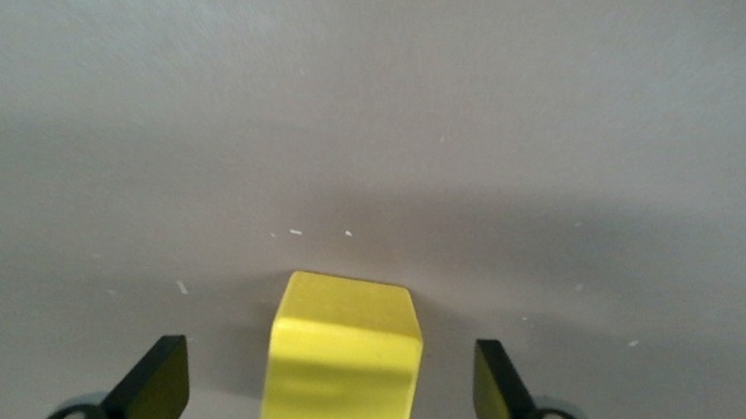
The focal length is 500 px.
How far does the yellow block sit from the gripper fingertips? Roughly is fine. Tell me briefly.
Approximately 1 centimeter.

